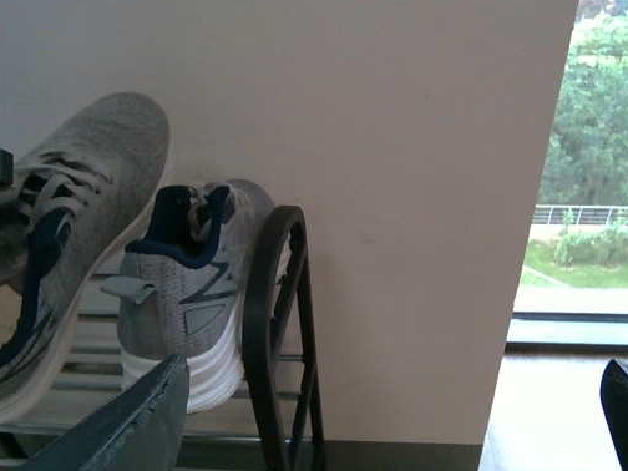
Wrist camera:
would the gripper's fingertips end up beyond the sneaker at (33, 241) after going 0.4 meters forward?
Yes
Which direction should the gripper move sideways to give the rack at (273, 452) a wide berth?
Right
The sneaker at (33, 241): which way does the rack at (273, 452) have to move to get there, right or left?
Left
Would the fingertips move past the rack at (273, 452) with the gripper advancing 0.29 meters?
Yes
